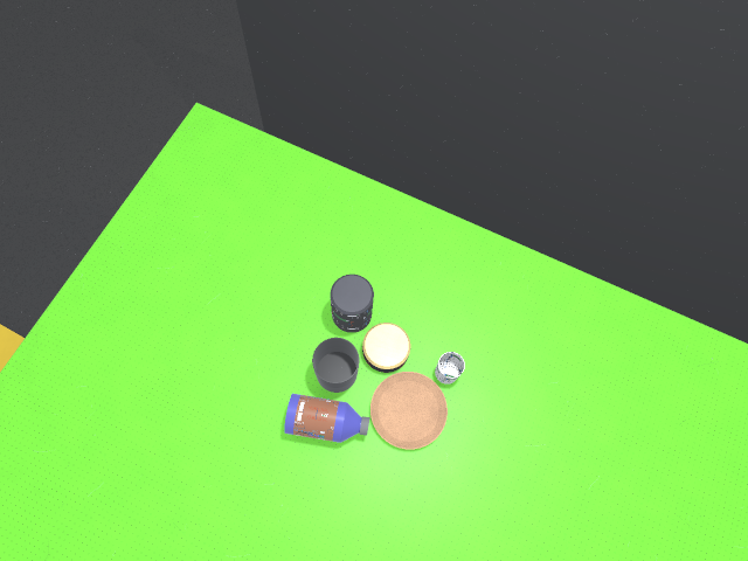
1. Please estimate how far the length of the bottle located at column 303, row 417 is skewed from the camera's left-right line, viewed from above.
9°
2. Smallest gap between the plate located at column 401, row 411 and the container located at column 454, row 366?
0.010 m
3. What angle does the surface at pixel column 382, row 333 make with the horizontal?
0°
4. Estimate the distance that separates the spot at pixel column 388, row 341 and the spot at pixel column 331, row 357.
0.107 m
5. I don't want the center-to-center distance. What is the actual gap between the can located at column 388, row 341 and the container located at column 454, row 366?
0.052 m
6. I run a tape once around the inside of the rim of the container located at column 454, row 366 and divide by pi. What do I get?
0.043 m
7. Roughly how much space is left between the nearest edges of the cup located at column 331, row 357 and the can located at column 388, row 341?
0.017 m
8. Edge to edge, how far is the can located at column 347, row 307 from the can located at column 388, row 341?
0.013 m
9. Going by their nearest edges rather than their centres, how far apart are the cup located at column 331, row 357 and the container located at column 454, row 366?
0.136 m
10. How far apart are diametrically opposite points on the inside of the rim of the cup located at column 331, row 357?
0.074 m
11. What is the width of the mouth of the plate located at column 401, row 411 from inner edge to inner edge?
0.130 m
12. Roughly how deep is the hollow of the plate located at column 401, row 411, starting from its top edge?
0.010 m
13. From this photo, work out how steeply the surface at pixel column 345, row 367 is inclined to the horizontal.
0°
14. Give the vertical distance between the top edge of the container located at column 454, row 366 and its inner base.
0.050 m
